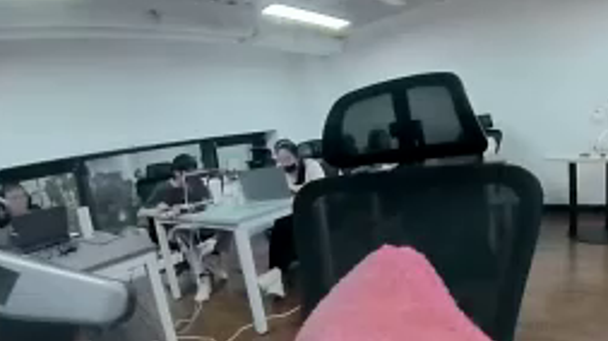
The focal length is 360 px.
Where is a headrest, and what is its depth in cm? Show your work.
Pixel: (407, 121)
Edges: (396, 79), (406, 162)
Apparent span = √((406 - 396)² + (162 - 79)²) = 84 px
Real span ≈ 16.8 cm
Depth = focal length × real span / apparent span = 360 × 16.8 / 84 = 72.0 cm
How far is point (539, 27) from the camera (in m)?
3.19
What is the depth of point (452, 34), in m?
3.79
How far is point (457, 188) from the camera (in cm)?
63.4
